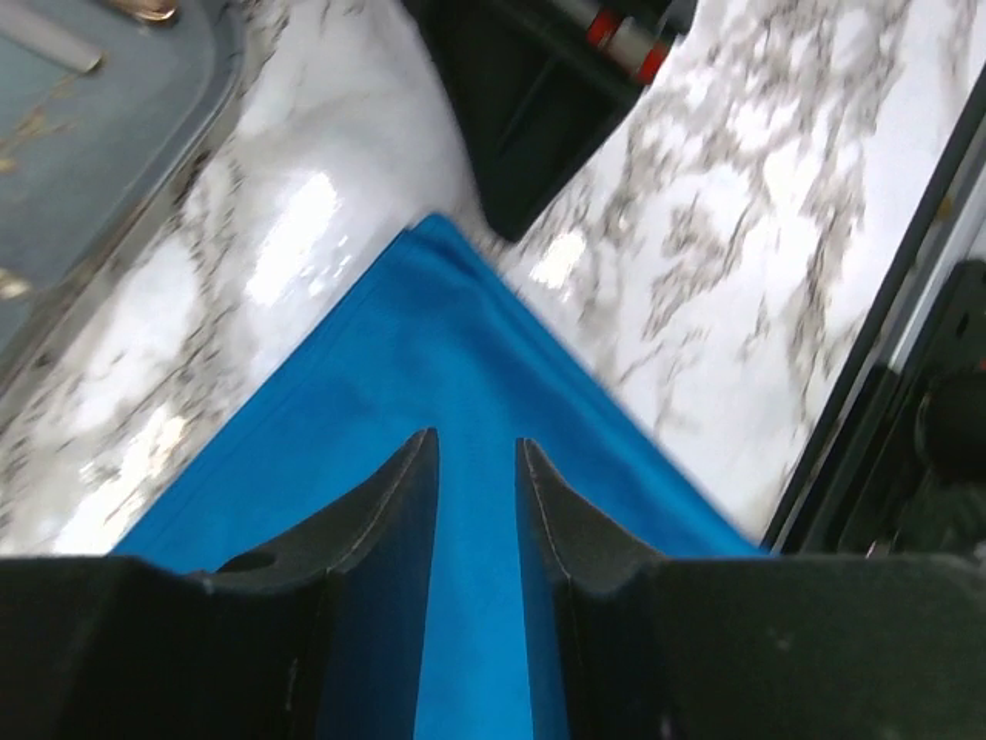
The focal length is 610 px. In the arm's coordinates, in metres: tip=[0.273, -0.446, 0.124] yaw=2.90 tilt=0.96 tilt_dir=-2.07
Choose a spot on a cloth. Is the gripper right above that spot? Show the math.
Cloth: pixel (429, 343)
Going straight down, the gripper lands at: (396, 434)
Gap right in the picture ≈ 0.012 m
Gap up in the picture ≈ 0.037 m
Picture right, in the arm's axes = (cos(yaw), sin(yaw)) = (cos(2.90), sin(2.90)) = (-0.971, 0.239)
Picture up, in the arm's axes = (-sin(yaw), cos(yaw)) = (-0.239, -0.971)
Move = gap right × picture right + gap up × picture up = 0.012 × (-0.971, 0.239) + 0.037 × (-0.239, -0.971) = (-0.020, -0.033) m
New position = tip + move = (0.273, -0.446) + (-0.020, -0.033) = (0.253, -0.479) m
Length of the move = √((-0.020)² + (-0.033)²) = 0.039 m
Lined up (within 0.02 m)? 0.039 ≥ 0.02, so no
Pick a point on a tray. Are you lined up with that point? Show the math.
Tray: pixel (111, 142)
Going straight down, the gripper lands at: (396, 434)
Gap right in the picture ≈ -0.100 m
Gap up in the picture ≈ 0.102 m
Picture right, in the arm's axes = (cos(yaw), sin(yaw)) = (cos(2.90), sin(2.90)) = (-0.971, 0.239)
Picture up, in the arm's axes = (-sin(yaw), cos(yaw)) = (-0.239, -0.971)
Move = gap right × picture right + gap up × picture up = -0.100 × (-0.971, 0.239) + 0.102 × (-0.239, -0.971) = (0.073, -0.123) m
New position = tip + move = (0.273, -0.446) + (0.073, -0.123) = (0.346, -0.569) m
Length of the move = √(0.073² + (-0.123)²) = 0.143 m
Lined up (within 0.02 m)? 0.143 ≥ 0.02, so no
